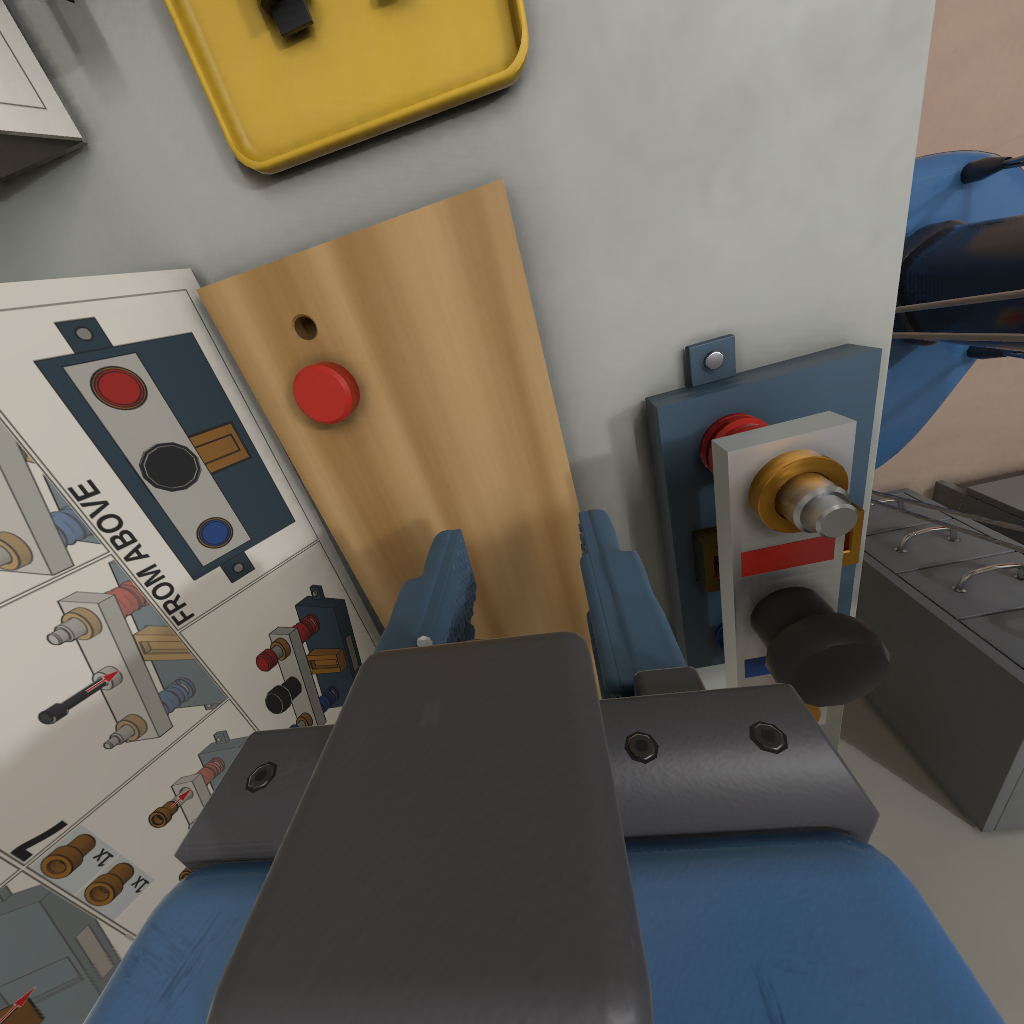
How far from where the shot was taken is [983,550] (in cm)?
88.6

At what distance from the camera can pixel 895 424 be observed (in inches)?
30.97

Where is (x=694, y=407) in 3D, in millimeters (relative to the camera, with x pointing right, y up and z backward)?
(95, 55, -215)

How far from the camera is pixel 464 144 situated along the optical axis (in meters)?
0.19

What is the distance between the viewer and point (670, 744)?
0.197 ft

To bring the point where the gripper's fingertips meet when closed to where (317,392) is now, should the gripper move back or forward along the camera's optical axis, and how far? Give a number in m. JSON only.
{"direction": "forward", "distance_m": 0.050}

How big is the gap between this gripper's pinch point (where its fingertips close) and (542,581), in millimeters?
124

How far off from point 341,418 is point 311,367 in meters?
0.03

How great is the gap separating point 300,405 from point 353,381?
0.03 metres

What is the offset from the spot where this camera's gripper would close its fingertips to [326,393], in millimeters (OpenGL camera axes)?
(-99, 75, -51)

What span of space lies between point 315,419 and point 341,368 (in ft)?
0.10

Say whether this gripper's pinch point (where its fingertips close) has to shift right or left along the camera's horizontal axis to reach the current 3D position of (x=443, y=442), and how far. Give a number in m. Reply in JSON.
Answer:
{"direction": "left", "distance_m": 0.044}

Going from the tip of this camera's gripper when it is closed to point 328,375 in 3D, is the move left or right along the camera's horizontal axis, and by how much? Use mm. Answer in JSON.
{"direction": "left", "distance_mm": 96}

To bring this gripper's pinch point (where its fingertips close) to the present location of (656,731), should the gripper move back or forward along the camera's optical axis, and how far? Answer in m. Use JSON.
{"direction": "back", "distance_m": 0.095}

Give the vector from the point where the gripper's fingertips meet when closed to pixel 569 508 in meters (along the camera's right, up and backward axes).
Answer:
(0.030, 0.017, -0.093)

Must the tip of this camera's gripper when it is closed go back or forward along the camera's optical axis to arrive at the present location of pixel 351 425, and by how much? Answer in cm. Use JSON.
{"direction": "forward", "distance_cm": 7.2}

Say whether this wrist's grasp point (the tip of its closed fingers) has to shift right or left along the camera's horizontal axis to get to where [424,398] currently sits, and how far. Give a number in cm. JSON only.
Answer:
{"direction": "left", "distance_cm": 5.2}

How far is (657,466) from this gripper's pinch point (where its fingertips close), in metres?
0.13

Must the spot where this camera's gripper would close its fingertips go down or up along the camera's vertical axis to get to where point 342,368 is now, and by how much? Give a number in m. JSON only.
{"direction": "up", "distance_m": 0.089}

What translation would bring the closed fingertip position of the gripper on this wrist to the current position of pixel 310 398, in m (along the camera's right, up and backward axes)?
(-0.108, 0.073, -0.052)
